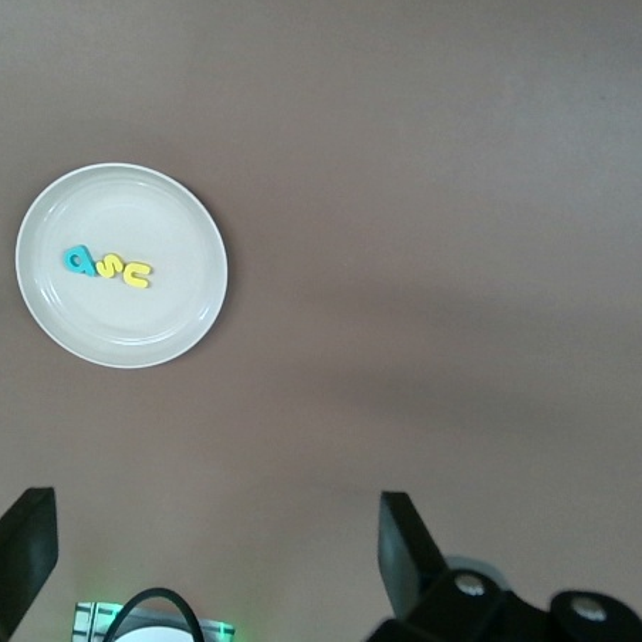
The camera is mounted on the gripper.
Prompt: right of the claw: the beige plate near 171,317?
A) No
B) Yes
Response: A) No

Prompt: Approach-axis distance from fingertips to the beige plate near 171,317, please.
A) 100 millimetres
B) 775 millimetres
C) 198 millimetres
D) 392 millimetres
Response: D) 392 millimetres

